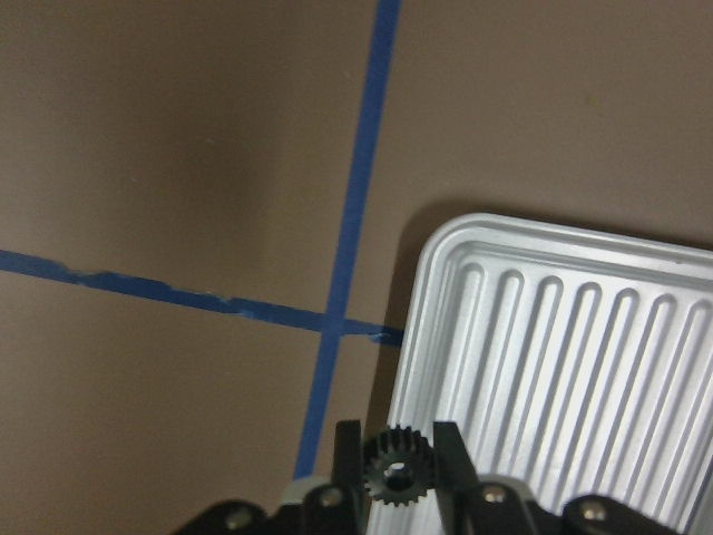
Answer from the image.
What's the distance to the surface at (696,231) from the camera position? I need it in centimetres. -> 27.2 centimetres
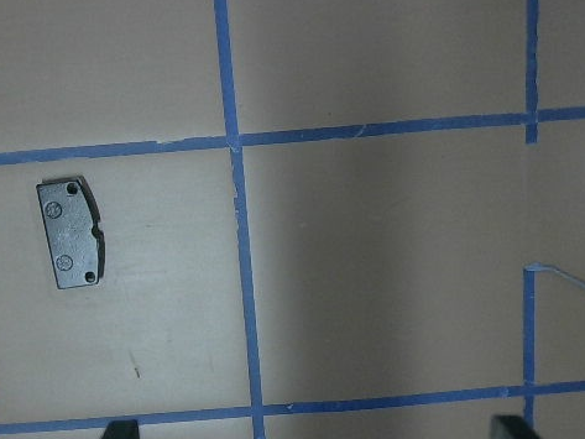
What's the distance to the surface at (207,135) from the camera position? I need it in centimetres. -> 46.4 centimetres
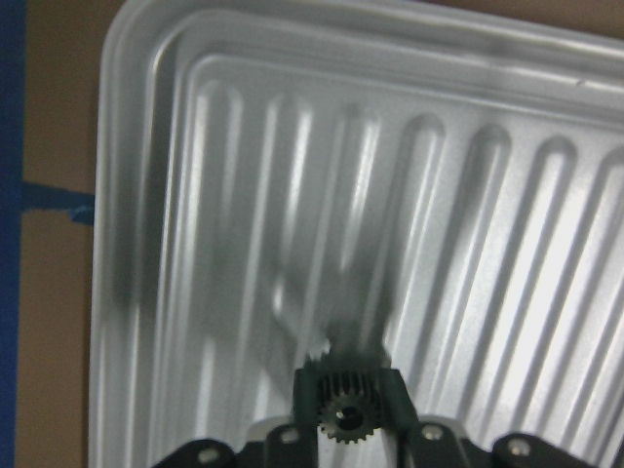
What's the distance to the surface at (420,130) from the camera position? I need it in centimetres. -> 13.5 centimetres
